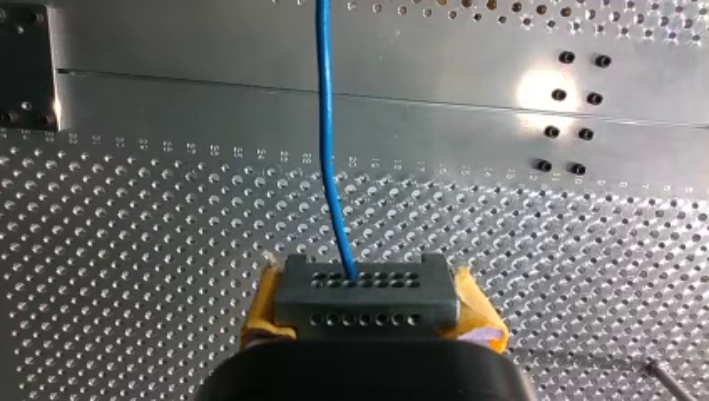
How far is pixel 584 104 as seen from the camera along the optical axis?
42.6cm

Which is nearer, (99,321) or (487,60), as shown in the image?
(487,60)

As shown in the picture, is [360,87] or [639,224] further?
[639,224]

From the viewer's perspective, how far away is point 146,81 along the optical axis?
1.372 ft

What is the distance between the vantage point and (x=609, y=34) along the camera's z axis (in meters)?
0.409

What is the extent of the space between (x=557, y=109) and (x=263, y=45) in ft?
0.824

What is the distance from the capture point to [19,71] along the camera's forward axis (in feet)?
1.348

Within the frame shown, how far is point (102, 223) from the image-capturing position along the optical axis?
17.91 inches

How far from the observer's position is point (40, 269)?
1.552 feet

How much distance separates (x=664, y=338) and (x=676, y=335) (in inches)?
0.45

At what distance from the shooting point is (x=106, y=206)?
17.74 inches

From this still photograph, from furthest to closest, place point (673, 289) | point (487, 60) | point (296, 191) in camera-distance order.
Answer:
point (673, 289) → point (296, 191) → point (487, 60)

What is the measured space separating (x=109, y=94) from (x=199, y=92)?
0.075 m

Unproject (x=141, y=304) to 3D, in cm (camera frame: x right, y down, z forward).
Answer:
(-20.6, 8.6, 48.3)

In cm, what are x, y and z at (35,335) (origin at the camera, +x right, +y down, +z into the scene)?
(-31.2, 11.7, 49.0)

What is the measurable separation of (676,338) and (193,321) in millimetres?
472

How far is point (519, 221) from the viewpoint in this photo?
0.458 m

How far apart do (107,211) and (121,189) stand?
2.5 centimetres

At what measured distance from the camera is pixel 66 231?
1.499 ft

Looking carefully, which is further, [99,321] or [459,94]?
[99,321]

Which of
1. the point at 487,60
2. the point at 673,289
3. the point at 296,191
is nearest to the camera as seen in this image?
the point at 487,60

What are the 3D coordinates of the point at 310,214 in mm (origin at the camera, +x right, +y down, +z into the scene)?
(-42, 0, 455)

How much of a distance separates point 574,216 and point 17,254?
1.671 feet
